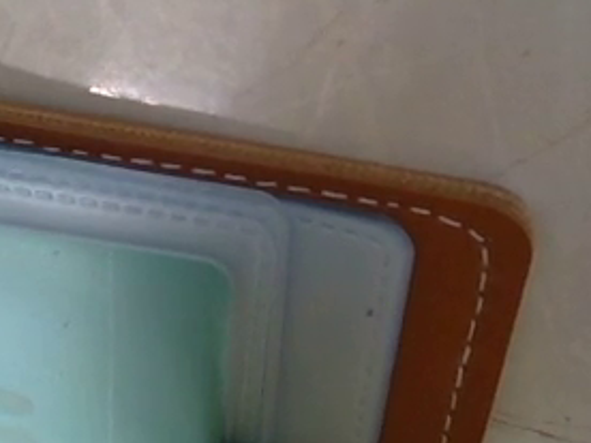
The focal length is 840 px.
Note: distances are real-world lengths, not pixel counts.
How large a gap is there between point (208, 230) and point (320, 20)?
0.069ft

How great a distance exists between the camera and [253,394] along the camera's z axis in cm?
8.5

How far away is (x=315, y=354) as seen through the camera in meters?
0.083

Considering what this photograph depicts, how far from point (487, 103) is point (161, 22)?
1.15 inches

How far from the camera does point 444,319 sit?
8.2cm

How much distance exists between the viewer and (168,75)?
0.077 meters

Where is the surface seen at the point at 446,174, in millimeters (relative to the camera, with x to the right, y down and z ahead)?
(13, -4, 76)

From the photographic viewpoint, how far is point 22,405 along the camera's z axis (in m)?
0.090

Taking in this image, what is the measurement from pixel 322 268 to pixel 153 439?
0.029 meters

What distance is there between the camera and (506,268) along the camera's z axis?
78mm

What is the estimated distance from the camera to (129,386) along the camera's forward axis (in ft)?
0.285

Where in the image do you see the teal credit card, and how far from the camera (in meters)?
(39, 354), 0.086 meters

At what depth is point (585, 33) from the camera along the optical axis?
67 mm

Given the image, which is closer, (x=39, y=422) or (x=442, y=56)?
(x=442, y=56)

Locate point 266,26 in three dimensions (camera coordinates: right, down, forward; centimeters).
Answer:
(-0.3, -1.7, 7.2)

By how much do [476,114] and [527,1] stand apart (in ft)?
0.034
